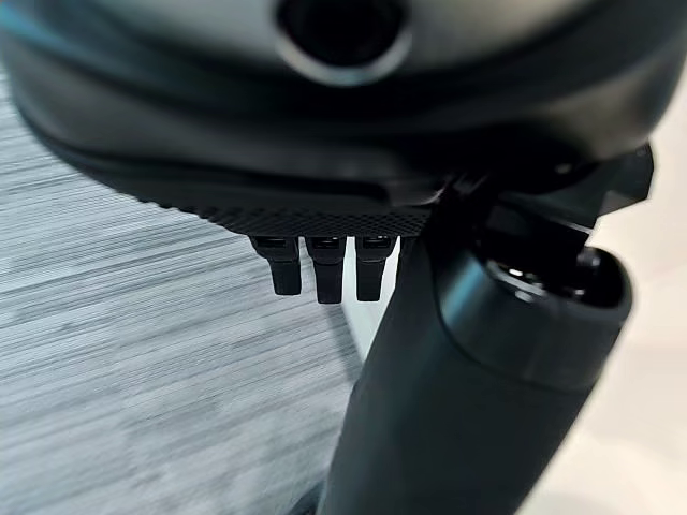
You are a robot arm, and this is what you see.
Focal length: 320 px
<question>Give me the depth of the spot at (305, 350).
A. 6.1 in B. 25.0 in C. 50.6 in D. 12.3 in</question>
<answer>B. 25.0 in</answer>
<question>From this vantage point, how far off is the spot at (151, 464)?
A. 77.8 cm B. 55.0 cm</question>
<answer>B. 55.0 cm</answer>
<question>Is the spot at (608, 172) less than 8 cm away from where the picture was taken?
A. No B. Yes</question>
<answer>B. Yes</answer>
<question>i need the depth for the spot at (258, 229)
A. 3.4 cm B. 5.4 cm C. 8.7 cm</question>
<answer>C. 8.7 cm</answer>
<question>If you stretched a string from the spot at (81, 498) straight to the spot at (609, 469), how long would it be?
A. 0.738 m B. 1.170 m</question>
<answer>A. 0.738 m</answer>
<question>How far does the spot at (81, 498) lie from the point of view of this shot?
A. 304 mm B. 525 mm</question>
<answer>B. 525 mm</answer>
